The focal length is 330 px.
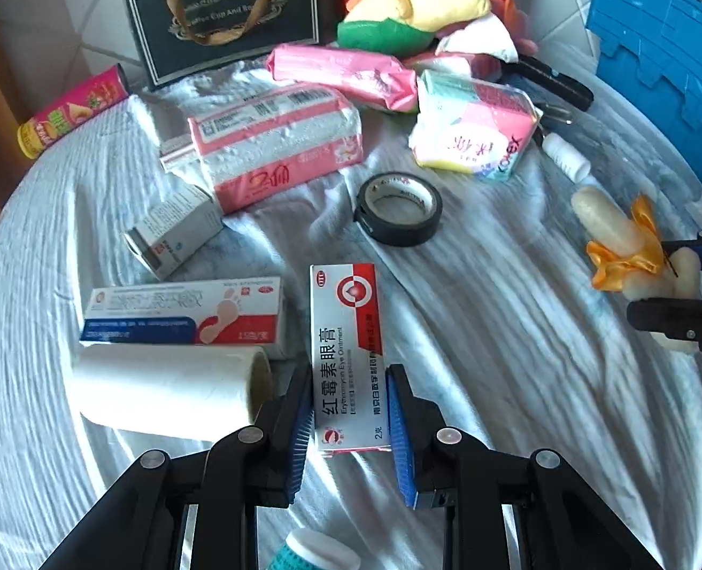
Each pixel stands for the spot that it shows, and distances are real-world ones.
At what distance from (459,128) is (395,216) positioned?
3.11 inches

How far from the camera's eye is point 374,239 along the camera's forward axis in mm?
206

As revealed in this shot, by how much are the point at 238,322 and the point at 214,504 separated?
10.9cm

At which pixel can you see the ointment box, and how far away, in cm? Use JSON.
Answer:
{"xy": [347, 350], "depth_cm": 11.8}

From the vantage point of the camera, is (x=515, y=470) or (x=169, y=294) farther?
(x=169, y=294)

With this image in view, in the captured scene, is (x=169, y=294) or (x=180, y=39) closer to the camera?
(x=169, y=294)

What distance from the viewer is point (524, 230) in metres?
0.212

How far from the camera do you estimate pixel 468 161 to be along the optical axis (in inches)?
9.04

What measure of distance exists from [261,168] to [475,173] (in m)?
0.162

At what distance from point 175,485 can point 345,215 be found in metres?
0.185

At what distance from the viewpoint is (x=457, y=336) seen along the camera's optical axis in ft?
0.562

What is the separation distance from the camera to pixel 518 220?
0.711 ft

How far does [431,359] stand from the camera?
164mm

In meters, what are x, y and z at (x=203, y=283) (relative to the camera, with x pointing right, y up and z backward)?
(-0.080, 0.001, -0.167)

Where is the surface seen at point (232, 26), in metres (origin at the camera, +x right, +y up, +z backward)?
(-0.165, 0.359, -0.330)

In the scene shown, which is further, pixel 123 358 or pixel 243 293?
pixel 243 293

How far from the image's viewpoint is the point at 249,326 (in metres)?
0.154

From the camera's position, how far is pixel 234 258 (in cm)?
20.3
